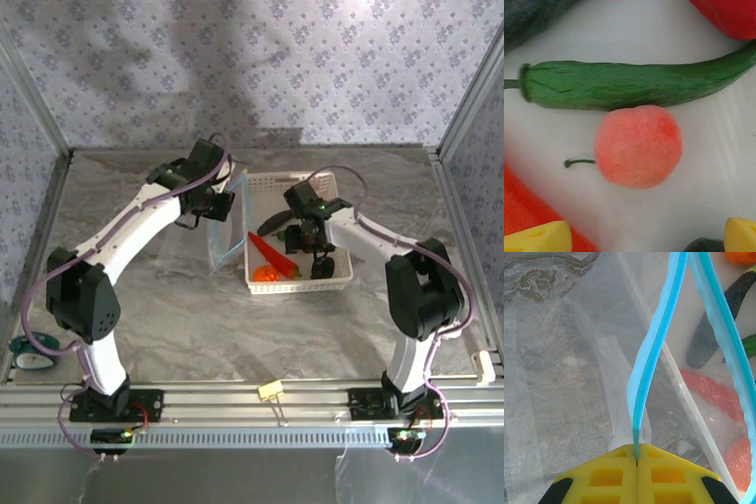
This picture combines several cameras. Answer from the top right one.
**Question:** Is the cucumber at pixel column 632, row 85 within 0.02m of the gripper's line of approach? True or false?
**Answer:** false

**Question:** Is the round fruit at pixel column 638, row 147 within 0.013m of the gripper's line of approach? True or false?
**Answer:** false

